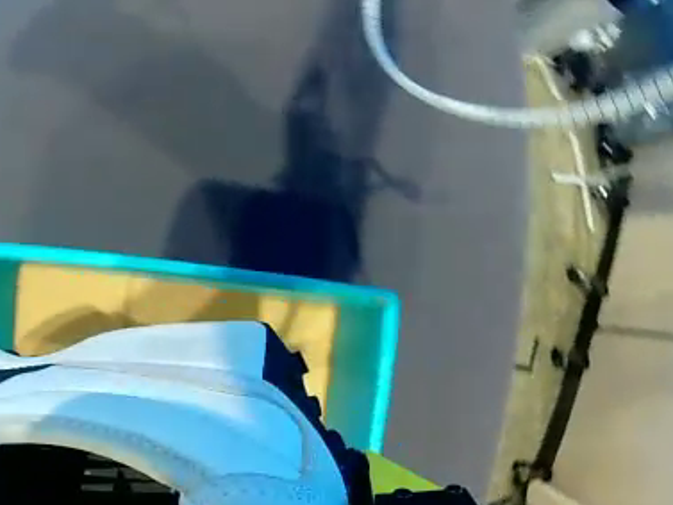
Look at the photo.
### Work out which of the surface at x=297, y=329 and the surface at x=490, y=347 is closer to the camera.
surface at x=297, y=329

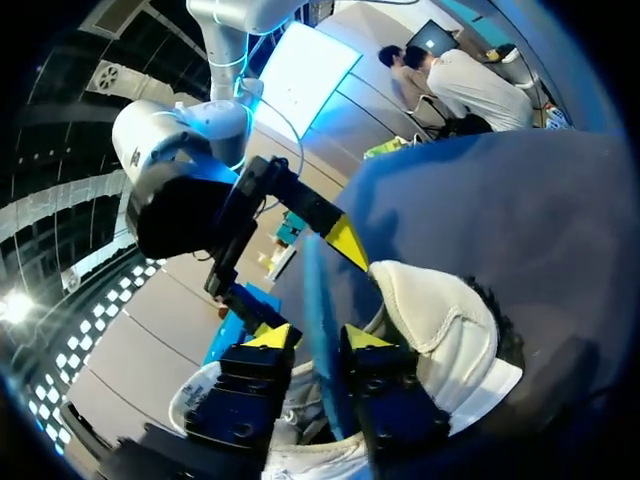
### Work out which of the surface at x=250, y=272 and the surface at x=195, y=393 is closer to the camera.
surface at x=195, y=393

